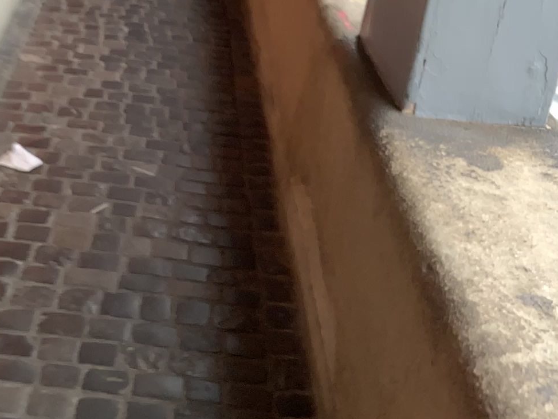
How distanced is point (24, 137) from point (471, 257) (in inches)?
76.7

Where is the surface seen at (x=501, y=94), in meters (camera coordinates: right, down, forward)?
(0.45, -0.23, 1.90)

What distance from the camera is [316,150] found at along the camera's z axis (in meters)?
2.45

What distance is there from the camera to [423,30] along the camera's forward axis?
1815 millimetres

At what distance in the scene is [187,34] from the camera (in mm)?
4176

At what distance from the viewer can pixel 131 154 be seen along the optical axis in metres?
3.02

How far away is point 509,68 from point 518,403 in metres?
0.91

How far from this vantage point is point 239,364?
6.99 feet

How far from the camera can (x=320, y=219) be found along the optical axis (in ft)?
7.61

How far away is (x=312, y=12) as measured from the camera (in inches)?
109

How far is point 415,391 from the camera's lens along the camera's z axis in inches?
55.4

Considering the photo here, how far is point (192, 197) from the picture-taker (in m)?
2.82

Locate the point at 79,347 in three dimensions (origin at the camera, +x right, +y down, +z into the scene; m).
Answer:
(-0.45, 0.31, 2.08)

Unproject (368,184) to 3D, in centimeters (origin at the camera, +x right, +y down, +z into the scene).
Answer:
(18, -5, 186)
